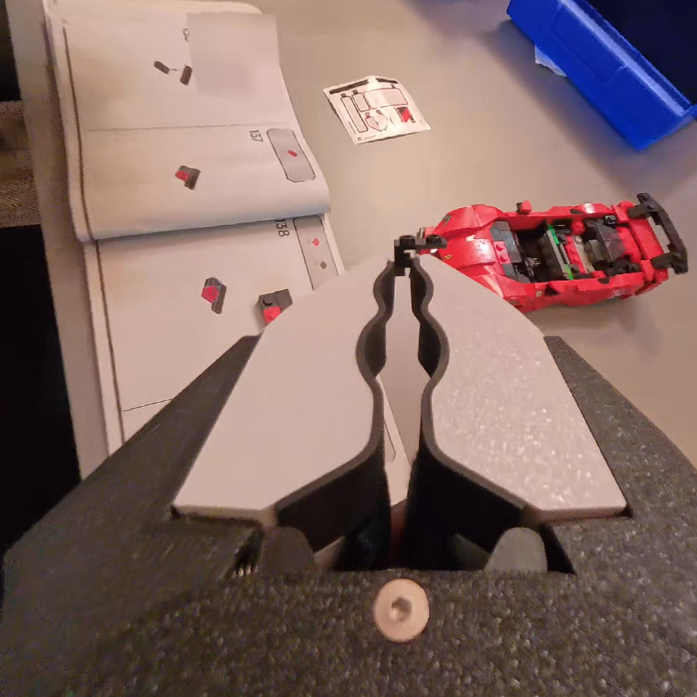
Q1. Depth check: is the spot at pixel (541, 366) in front of the spot at pixel (553, 4) from the camera's point of view?
A1. Yep

Q2. Give me the range from the camera to the spot at pixel (420, 273). Use a full sentence.
A2. The spot at pixel (420, 273) lies at roughly 114 millimetres from the camera.

Q3. Which has more distance from the camera: the spot at pixel (472, 182) or the spot at pixel (7, 306)? Use a full sentence.
A3. When the spot at pixel (7, 306) and the spot at pixel (472, 182) are compared by camera distance, the farther is the spot at pixel (472, 182).

Q4. Say whether the spot at pixel (87, 214) sits closer to the lens than the spot at pixel (414, 74) does.
A4. Yep

